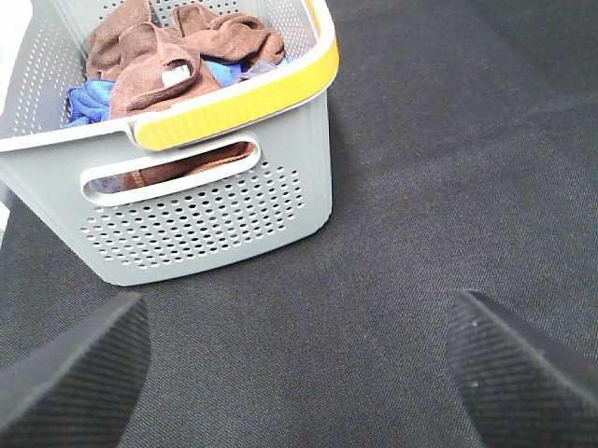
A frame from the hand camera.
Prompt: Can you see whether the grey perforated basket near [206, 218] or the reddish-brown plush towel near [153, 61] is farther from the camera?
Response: The reddish-brown plush towel.

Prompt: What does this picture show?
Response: A light grey plastic basket with yellow on its rim holds brown and blue cloths and sits on a dark fabric surface, with two dark gripper fingers in the foreground.

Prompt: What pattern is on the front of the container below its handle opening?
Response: Rows of small holes

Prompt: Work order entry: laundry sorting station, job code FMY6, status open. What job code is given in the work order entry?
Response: The job code is FMY6.

